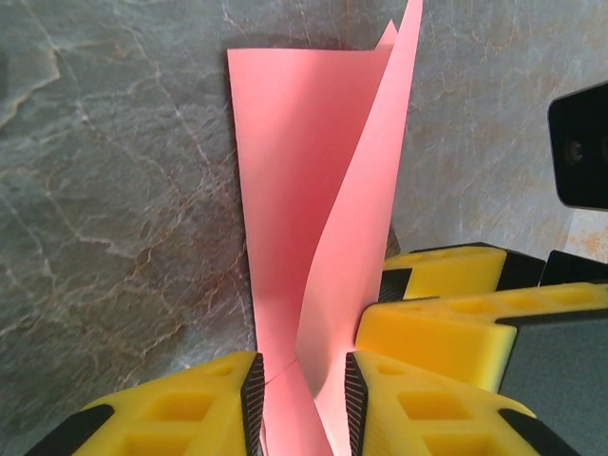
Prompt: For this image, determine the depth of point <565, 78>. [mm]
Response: The camera is separated from point <565, 78> by 295 mm.

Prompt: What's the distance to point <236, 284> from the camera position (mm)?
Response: From the viewpoint of this photo, point <236, 284> is 105 mm away.

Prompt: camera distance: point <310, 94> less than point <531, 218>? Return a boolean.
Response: true

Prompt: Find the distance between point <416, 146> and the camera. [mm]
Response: From the viewpoint of this photo, point <416, 146> is 156 mm away.

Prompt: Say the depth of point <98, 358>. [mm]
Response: The camera sees point <98, 358> at a depth of 82 mm.

